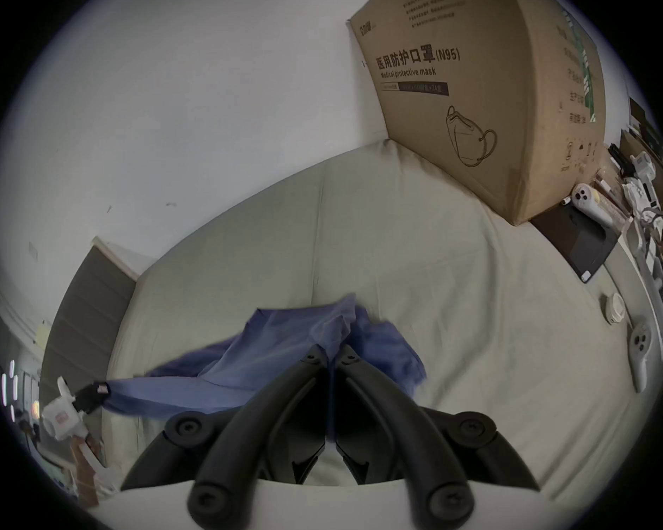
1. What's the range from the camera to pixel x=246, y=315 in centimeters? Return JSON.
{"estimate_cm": 33.6}
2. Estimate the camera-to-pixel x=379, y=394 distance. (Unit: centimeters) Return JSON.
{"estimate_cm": 6.2}
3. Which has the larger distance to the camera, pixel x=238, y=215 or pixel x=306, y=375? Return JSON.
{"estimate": "pixel x=238, y=215"}
